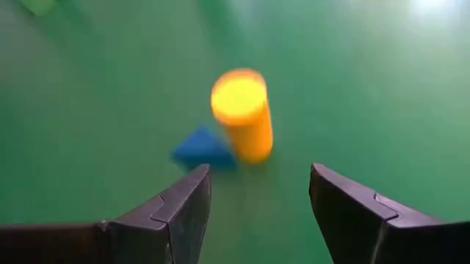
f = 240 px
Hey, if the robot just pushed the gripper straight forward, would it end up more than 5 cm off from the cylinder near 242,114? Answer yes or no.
No.
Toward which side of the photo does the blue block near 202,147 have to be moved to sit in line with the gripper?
Right.
